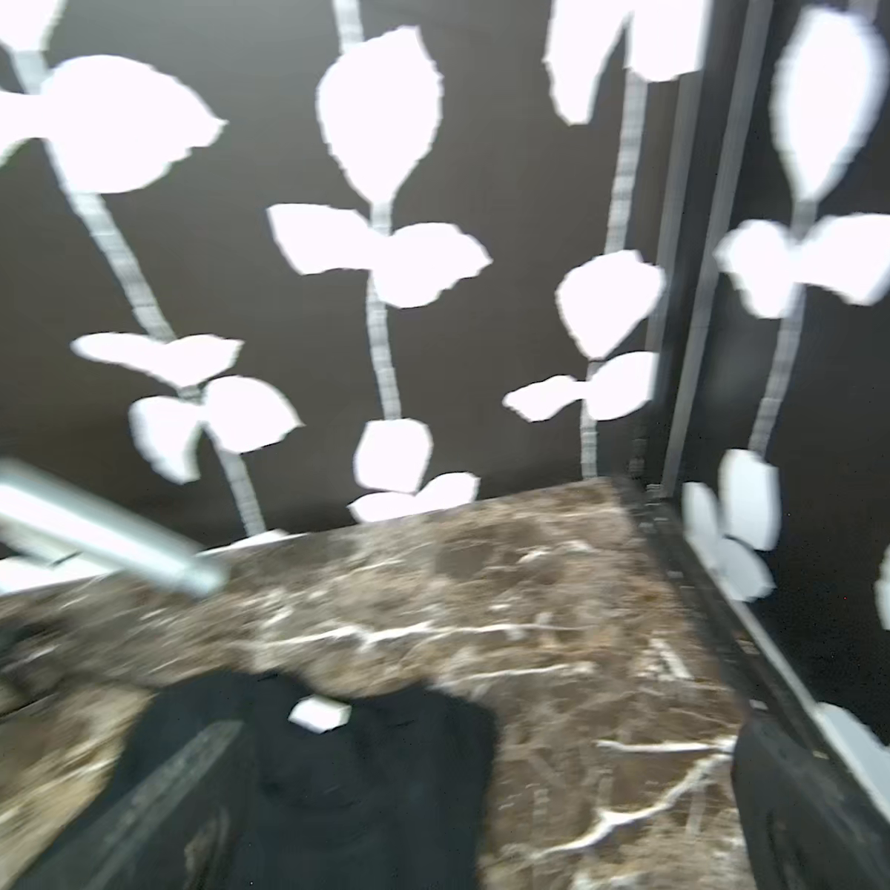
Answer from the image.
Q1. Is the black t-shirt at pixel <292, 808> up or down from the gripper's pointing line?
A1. Down.

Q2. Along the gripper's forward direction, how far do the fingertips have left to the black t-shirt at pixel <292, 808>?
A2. About 138 mm.

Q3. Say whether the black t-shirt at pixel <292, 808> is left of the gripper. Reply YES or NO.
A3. YES.

